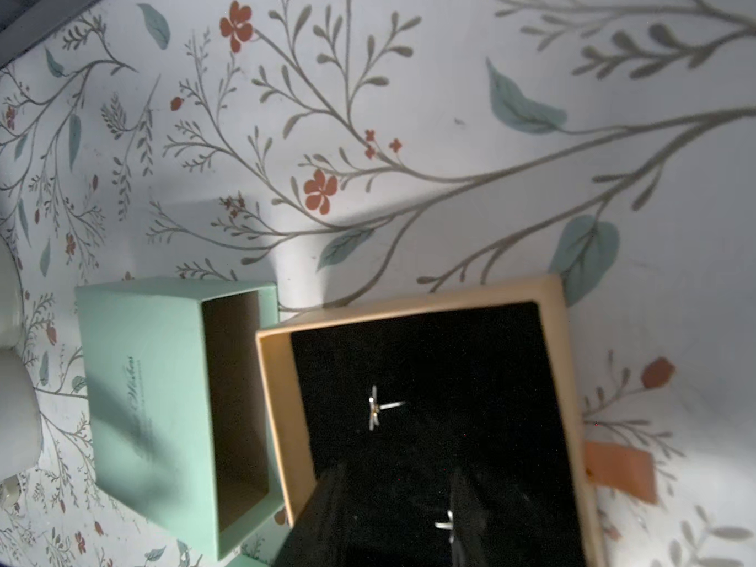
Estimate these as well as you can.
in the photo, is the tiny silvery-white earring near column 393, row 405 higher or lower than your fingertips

higher

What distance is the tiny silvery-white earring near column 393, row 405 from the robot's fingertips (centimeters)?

approximately 3.0 centimetres

